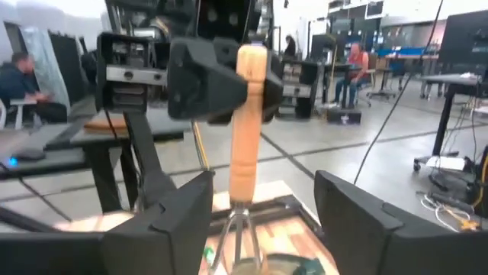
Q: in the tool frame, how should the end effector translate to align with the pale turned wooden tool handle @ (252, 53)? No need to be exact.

0.00 metres left and 0.05 metres up

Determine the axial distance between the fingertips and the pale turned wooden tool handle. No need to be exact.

about 0.05 metres

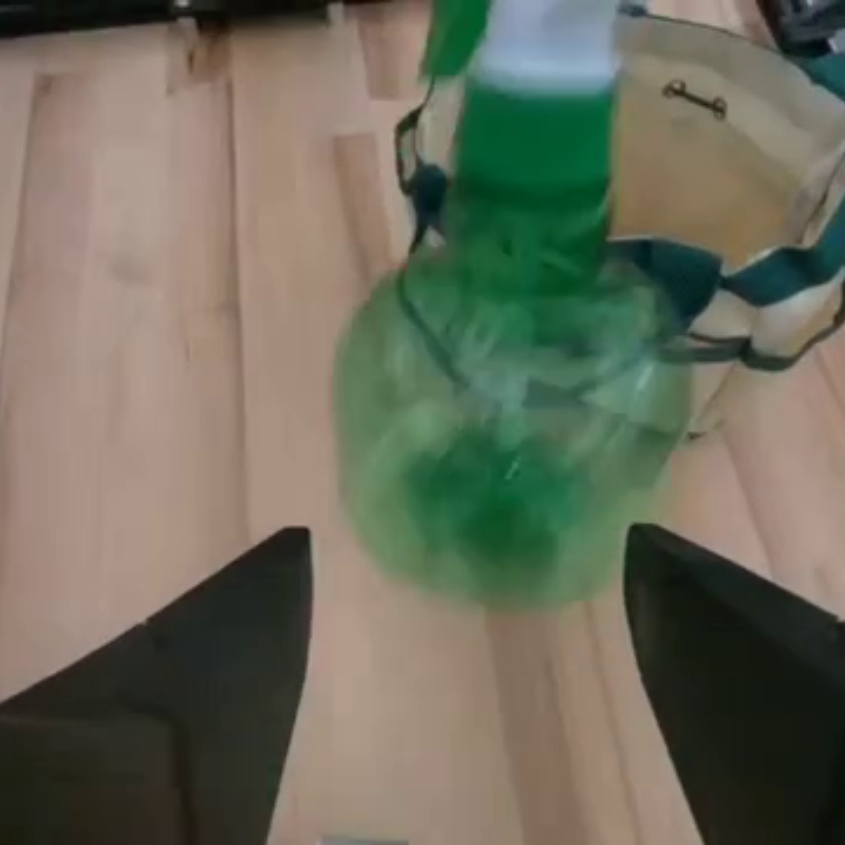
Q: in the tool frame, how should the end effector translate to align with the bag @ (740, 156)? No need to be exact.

0.15 metres right and 0.05 metres up

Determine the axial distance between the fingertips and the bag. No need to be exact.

about 0.29 metres

